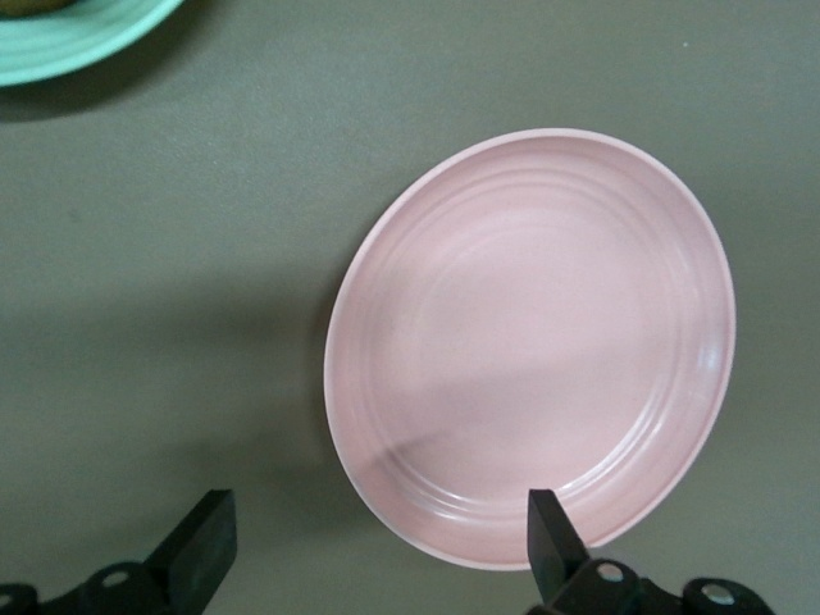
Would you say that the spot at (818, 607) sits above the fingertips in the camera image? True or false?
false
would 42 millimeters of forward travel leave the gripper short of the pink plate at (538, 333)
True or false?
true
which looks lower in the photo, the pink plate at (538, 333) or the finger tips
the finger tips
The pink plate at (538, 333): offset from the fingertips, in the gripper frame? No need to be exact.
right: 70 millimeters; up: 46 millimeters; forward: 79 millimeters
